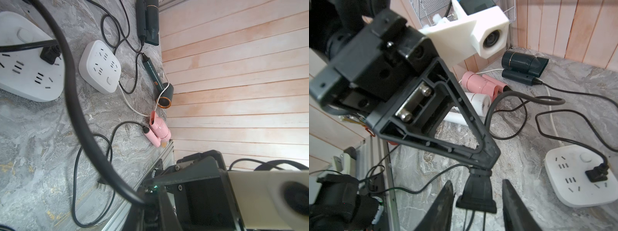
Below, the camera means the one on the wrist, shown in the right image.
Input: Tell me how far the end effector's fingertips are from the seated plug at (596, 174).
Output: 23.6 centimeters
